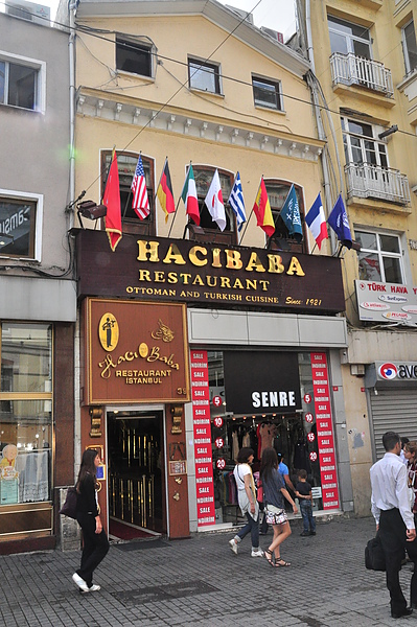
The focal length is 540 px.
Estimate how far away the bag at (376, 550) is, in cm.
583.3
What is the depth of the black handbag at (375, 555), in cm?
583.3
